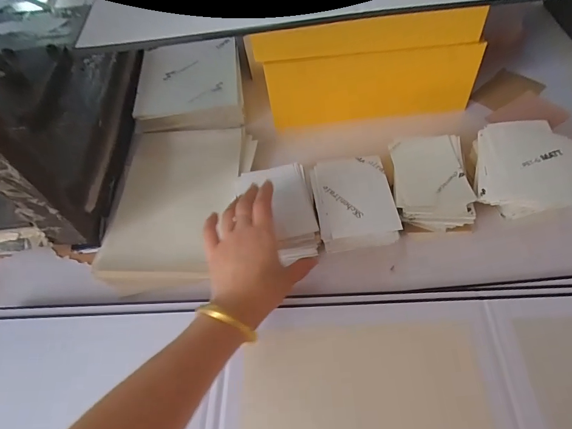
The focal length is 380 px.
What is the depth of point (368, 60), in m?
0.523
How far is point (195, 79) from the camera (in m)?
0.618
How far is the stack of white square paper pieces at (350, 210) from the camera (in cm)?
47.7
